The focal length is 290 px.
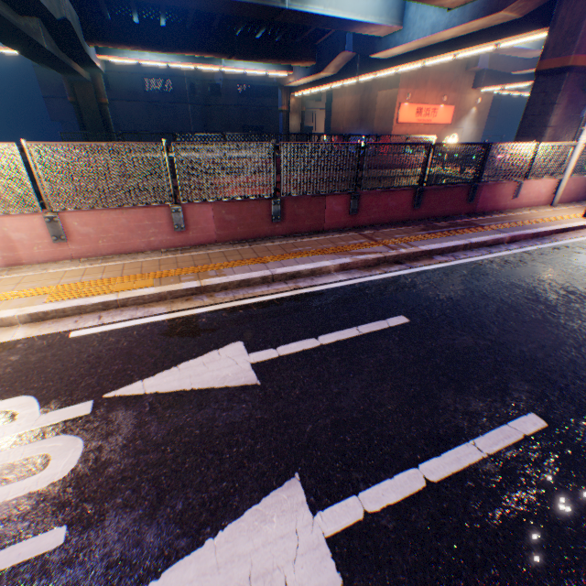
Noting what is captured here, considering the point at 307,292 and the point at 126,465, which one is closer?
the point at 126,465

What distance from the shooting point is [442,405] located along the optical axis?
3342mm

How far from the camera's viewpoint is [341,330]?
459 cm

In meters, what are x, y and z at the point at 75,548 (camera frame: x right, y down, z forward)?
(-1.60, 1.88, 2.16)

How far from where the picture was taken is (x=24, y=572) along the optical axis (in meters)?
2.04

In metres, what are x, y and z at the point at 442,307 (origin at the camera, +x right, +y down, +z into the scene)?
(2.67, 0.25, 5.23)

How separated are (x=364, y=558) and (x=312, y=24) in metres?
22.3

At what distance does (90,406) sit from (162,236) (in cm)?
438

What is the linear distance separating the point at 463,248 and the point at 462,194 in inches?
122

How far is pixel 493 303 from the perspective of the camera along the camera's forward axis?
5.37 m

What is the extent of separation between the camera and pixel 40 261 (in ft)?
19.9

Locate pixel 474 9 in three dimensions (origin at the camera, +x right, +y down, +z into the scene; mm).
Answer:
(8195, -12777, 13211)

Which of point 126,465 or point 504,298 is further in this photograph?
point 504,298

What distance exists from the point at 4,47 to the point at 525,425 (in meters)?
37.1

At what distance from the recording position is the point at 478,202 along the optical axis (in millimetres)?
10172

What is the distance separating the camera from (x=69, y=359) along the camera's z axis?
12.9ft

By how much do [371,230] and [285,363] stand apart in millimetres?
5890

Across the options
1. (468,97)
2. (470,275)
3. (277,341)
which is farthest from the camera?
(468,97)

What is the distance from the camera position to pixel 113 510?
2377 mm

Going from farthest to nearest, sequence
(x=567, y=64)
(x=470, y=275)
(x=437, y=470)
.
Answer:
(x=567, y=64), (x=470, y=275), (x=437, y=470)

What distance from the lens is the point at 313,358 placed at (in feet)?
13.1

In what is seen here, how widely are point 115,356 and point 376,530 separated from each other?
3.64m

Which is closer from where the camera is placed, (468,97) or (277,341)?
(277,341)
